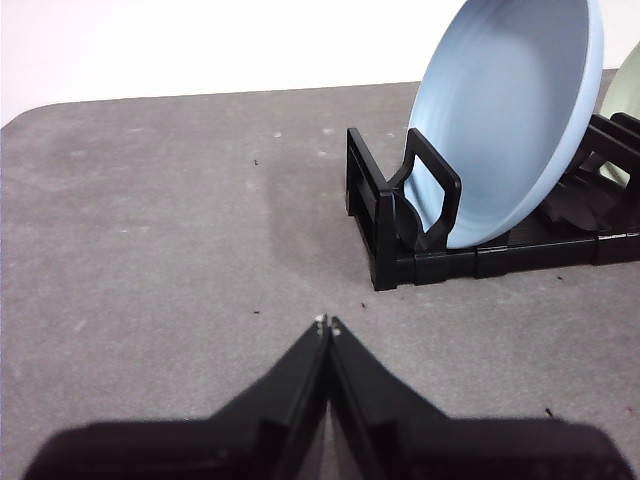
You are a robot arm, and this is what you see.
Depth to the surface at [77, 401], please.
Roughly 24.9 cm
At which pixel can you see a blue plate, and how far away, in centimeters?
[505, 114], 32.7 cm
